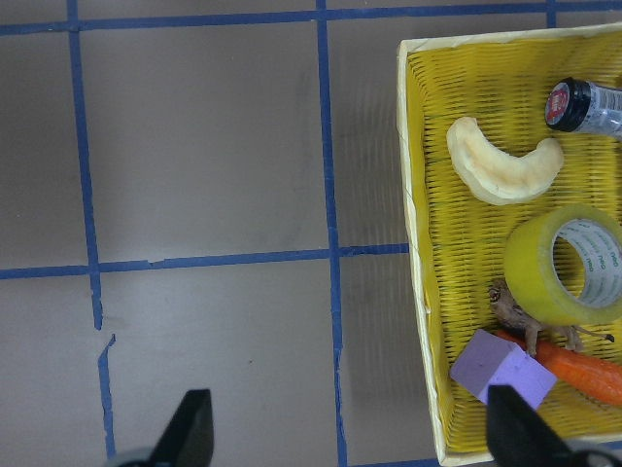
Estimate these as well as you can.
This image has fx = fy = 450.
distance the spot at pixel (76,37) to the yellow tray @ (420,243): 0.381 m
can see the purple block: true
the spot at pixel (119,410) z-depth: 0.466 m
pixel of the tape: (530,274)
